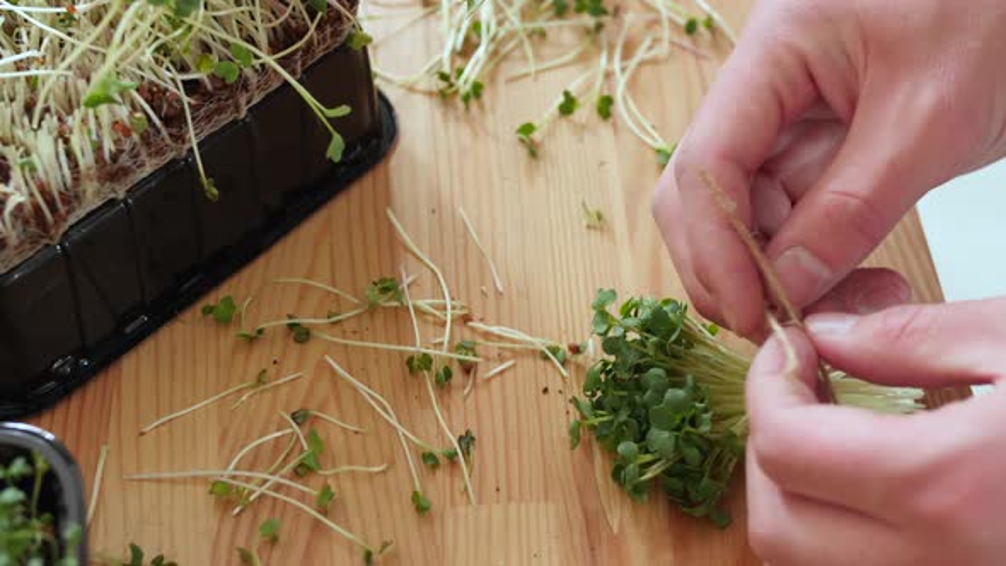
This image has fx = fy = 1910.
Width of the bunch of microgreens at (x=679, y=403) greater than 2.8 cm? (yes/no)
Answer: Yes.
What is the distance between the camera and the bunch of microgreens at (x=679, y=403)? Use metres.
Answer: ~0.562 m.
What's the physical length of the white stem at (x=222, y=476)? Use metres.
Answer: ~0.059 m.
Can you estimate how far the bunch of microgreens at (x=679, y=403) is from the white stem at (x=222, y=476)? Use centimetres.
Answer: ~14.3 cm.
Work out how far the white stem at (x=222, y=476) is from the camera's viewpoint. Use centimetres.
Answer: ~58.7 cm.
